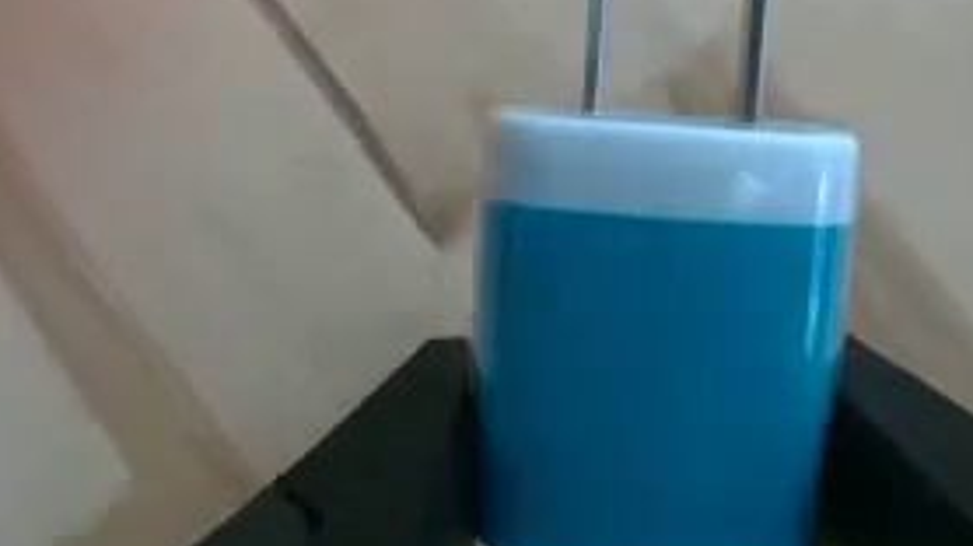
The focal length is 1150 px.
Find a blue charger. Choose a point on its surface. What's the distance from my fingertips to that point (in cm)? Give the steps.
Where the fingertips would meet: pixel (662, 397), depth ≈ 10.9 cm
Blue charger: pixel (670, 218), depth ≈ 8.8 cm
Ahead = object depth - fingertip depth = 8.8 - 10.9 = -2.1 cm
Right of the fingertips ≈ -0.1 cm
Down from the fingertips ≈ -1.7 cm
Distance = √(ahead² + right² + down²) = √((-2.1)² + (-0.1)² + (-1.7)²) = 2.7 cm
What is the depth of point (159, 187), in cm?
13.9
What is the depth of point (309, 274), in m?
0.137
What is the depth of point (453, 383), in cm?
9.4
